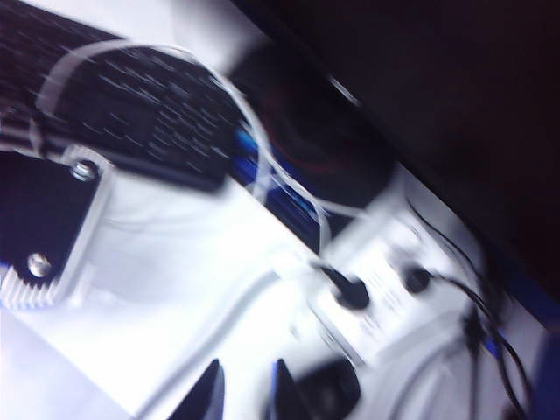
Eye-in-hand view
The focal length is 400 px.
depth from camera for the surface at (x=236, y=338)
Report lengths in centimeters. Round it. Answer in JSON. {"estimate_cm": 40}
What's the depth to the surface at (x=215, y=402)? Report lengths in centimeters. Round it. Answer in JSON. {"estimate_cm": 8}
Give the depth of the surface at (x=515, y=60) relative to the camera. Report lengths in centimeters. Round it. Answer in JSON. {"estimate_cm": 27}
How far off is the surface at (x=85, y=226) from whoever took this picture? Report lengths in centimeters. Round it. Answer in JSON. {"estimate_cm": 18}
